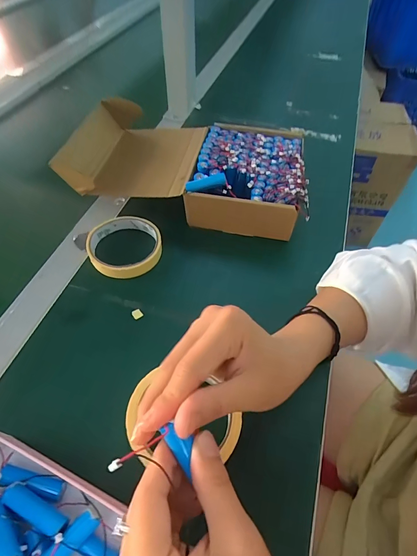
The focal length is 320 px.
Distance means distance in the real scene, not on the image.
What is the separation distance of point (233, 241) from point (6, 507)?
334 mm

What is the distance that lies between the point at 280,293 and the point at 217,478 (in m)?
0.286

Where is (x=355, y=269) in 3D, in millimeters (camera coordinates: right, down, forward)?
(140, -8, 305)

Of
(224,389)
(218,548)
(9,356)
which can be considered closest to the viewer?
(218,548)

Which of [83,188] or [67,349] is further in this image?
[83,188]

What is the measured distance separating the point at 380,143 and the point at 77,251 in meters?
1.149

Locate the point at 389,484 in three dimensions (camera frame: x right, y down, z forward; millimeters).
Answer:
(216, 247, 382)

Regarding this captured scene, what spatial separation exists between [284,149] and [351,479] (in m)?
0.459

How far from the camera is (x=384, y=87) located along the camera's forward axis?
5.236 ft

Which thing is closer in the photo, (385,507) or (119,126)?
(385,507)

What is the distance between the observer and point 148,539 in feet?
0.448

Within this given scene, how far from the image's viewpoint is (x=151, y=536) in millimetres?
138

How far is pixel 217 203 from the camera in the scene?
0.376 meters

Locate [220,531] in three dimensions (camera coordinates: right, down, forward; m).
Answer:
(0.006, 0.117, 0.147)

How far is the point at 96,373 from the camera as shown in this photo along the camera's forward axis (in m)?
0.318

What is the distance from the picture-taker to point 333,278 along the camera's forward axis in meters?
0.314

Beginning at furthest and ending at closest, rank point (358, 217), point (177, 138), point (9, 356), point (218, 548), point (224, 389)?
1. point (358, 217)
2. point (177, 138)
3. point (9, 356)
4. point (224, 389)
5. point (218, 548)

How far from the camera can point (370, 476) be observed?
1.271 feet

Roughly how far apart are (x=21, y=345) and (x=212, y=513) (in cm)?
25.1

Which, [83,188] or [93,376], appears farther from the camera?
[83,188]

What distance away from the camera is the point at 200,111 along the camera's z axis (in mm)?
604

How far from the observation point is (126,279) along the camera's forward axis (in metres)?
0.369

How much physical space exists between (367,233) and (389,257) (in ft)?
3.838
